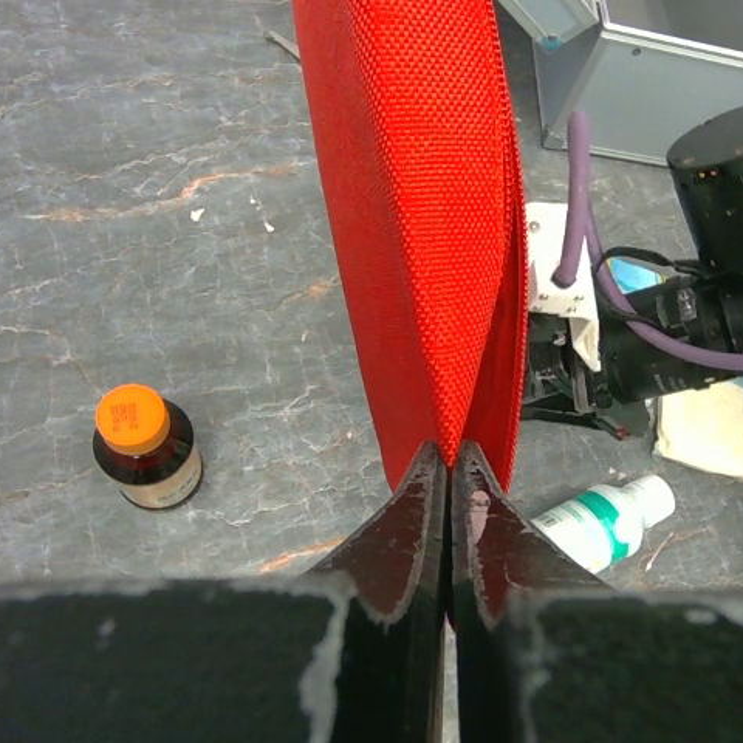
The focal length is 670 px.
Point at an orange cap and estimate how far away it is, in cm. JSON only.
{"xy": [132, 418], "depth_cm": 28.9}
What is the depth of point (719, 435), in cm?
46.2
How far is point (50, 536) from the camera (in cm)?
35.0
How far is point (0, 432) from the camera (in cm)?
36.4
